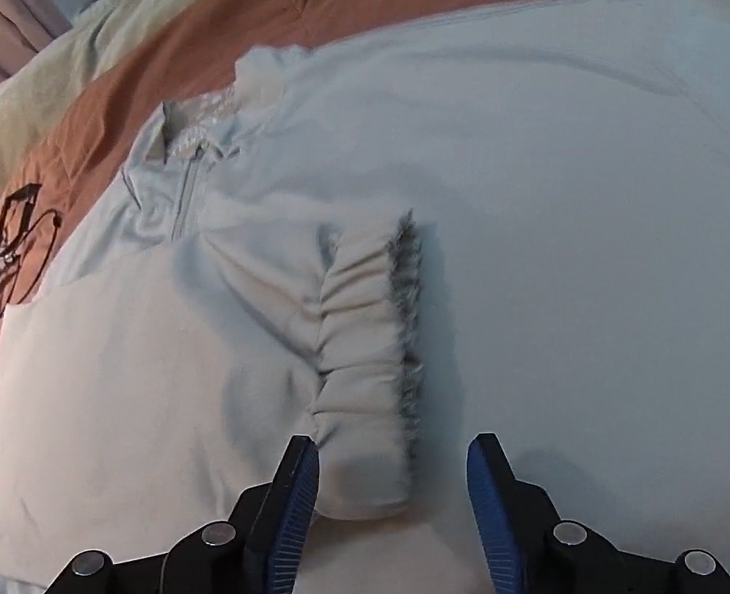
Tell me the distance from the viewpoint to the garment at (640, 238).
0.145 metres

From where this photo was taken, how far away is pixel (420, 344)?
0.167 metres

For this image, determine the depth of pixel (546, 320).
0.149 metres

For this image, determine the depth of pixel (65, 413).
0.248 metres

